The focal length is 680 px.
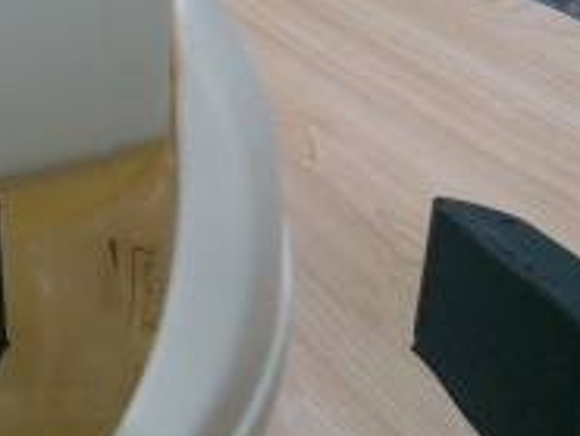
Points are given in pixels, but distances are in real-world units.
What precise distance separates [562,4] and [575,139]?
132.6 cm

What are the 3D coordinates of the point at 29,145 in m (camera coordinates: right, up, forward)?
(-0.028, 0.008, 0.069)

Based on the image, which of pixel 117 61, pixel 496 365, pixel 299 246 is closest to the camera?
pixel 117 61

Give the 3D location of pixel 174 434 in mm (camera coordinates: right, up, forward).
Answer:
(-14, -26, 80)

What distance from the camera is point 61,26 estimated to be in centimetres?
6.5

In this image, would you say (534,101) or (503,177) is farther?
(534,101)

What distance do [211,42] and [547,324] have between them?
0.051 meters

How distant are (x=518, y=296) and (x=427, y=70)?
299mm

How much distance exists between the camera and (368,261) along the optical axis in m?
0.285

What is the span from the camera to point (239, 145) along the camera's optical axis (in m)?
0.085

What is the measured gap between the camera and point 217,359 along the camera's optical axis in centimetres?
8.3

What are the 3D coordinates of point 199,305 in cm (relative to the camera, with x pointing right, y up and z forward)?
(-1.1, -1.1, 8.2)

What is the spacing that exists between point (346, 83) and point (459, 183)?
7.9 centimetres

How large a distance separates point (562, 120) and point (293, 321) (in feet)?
0.584

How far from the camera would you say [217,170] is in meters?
0.083

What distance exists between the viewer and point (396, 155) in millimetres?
326

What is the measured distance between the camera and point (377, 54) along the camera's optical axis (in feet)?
1.226

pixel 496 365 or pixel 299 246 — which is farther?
pixel 299 246

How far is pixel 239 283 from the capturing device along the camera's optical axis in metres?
0.085

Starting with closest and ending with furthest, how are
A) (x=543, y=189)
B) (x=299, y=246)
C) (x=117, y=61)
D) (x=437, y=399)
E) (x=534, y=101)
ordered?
1. (x=117, y=61)
2. (x=437, y=399)
3. (x=299, y=246)
4. (x=543, y=189)
5. (x=534, y=101)

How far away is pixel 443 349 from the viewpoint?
0.103m
